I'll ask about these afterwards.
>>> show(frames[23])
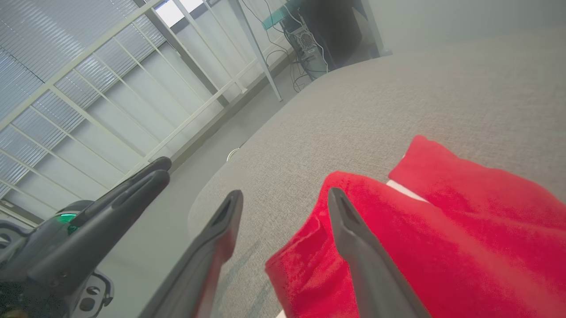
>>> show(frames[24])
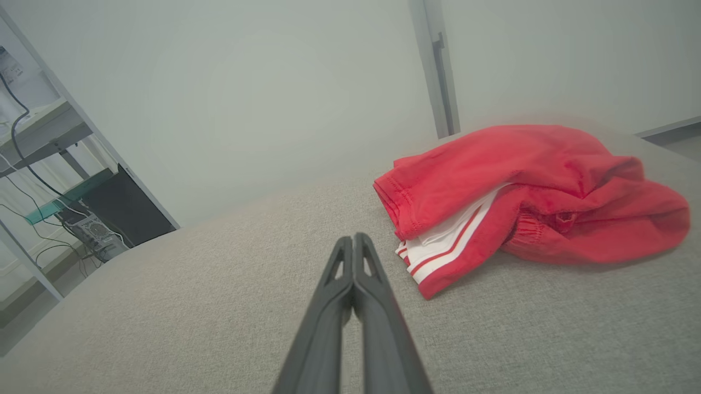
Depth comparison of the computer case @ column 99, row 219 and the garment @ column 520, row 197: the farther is the computer case.
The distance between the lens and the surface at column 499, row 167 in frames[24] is 22 cm.
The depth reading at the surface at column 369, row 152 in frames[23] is 26 cm.
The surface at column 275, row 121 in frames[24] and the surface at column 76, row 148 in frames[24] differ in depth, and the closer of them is the surface at column 275, row 121 in frames[24].
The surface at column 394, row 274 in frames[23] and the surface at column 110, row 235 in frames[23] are 13 cm apart.
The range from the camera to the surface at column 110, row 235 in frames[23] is 11 cm.
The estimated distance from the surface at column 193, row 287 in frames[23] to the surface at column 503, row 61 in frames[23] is 36 cm.
